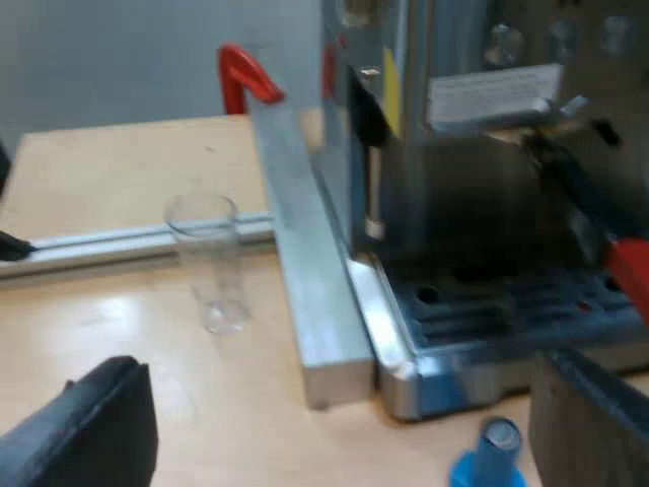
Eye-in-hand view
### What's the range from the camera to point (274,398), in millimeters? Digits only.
471

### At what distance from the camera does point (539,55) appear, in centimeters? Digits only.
30.4

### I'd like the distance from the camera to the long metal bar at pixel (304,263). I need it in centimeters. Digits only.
51.1

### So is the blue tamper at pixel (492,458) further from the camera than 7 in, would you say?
yes

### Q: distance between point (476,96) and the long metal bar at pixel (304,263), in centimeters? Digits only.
23.7

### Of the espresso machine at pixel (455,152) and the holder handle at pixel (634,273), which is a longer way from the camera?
espresso machine

